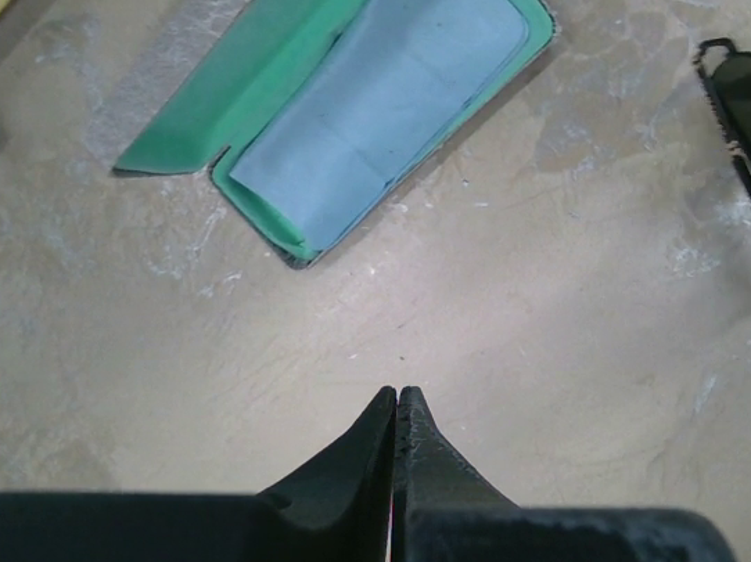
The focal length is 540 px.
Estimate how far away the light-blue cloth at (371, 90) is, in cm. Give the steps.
Actual size ≈ 5.9 cm
Opposite edges: (330, 54), (435, 146)
Size in the image = √((435 - 330)² + (146 - 54)²) = 140 px
Distance from the camera = focal length × actual size / size in the image = 540 × 5.9 / 140 = 22.8 cm
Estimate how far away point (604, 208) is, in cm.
25.7
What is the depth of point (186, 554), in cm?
3.2
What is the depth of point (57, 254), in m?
0.283
